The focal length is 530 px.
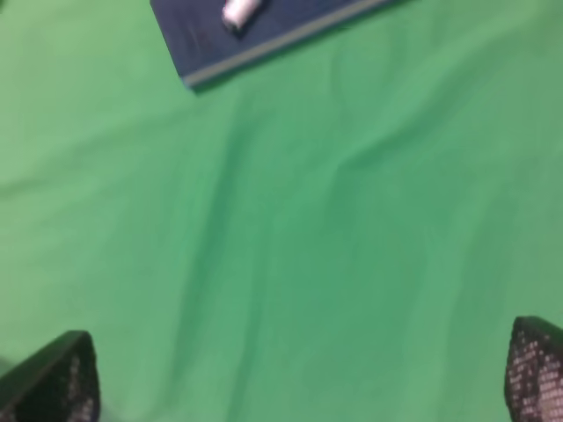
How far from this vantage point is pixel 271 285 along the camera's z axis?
38.5cm

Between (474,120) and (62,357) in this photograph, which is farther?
(474,120)

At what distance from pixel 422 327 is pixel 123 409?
217 millimetres

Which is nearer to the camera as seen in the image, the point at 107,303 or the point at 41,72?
the point at 107,303

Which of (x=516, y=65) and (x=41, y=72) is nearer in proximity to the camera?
(x=516, y=65)

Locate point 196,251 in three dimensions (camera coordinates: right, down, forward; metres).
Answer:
(-0.062, 0.028, 0.398)

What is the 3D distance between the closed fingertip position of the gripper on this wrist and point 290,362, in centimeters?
26.2

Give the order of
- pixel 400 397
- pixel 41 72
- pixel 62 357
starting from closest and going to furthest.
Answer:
pixel 62 357
pixel 400 397
pixel 41 72

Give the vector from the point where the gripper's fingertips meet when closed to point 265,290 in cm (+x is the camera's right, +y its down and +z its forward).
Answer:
(-1.5, 2.5, 26.5)

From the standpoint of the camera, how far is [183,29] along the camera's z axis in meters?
0.431

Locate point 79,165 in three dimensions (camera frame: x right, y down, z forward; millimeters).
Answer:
(-159, -39, 426)

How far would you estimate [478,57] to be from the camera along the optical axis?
1.330 ft

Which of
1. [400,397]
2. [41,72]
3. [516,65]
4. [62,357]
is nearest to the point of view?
[62,357]

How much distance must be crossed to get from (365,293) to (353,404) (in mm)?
75

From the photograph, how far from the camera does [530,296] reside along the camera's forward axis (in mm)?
363

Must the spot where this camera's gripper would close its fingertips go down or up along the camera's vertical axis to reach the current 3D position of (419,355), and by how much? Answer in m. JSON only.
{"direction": "down", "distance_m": 0.065}

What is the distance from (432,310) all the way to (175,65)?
0.272 meters

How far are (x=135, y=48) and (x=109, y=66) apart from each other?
2.6cm

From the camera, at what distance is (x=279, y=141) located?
0.409 meters

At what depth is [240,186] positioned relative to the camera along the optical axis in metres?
0.405

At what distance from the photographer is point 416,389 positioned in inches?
14.08

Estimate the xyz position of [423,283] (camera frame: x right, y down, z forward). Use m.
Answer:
(0.101, 0.048, 0.374)

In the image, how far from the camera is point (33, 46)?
1.495 feet

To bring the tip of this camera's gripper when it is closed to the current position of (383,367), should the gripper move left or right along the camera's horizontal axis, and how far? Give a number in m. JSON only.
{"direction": "right", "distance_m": 0.066}

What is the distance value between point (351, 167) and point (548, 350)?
0.303 meters

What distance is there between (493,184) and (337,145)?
4.56 inches

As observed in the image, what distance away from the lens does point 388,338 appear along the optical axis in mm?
367
